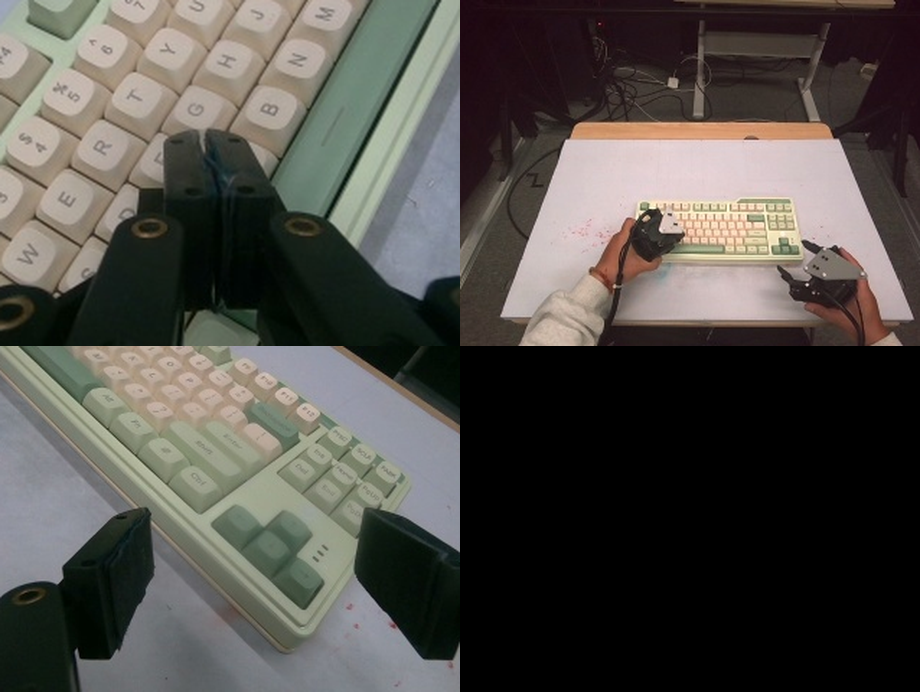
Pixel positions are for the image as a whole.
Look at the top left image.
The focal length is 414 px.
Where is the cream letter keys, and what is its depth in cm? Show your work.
Position in the image: (139, 107)
Opposite edges: (127, 127), (154, 80)
Span in the image = √((154 − 127)² + (127 − 80)²) = 54 px
Actual span ≈ 1.7 cm
Distance = focal length × actual span / span in the image = 414 × 1.7 / 54 = 13.0 cm
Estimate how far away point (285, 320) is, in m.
0.076
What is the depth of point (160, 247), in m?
0.072
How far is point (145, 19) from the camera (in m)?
0.134
